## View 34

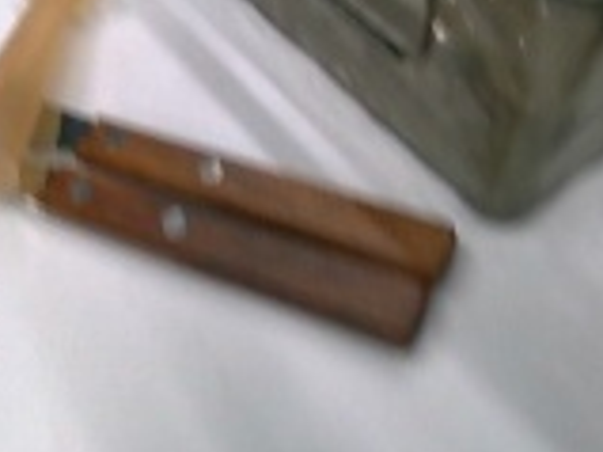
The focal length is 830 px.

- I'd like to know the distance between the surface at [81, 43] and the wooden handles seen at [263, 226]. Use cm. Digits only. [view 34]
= 9.0
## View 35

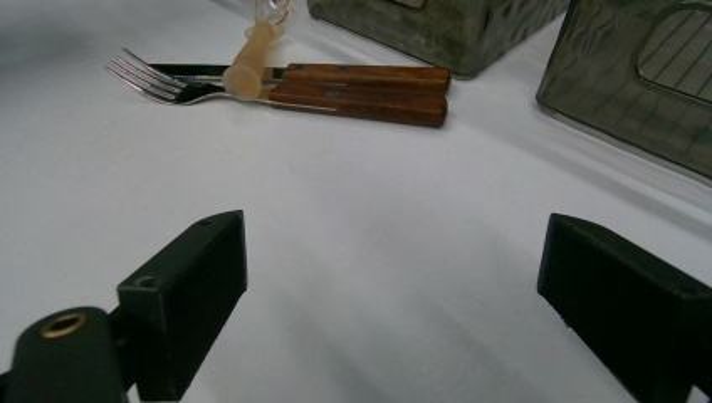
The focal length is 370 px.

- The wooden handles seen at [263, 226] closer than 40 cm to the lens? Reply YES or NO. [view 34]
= YES.
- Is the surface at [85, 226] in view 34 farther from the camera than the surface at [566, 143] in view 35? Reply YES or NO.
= YES.
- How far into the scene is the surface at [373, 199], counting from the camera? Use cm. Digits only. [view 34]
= 19.9
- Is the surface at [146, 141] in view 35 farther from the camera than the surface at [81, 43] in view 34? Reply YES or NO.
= NO.
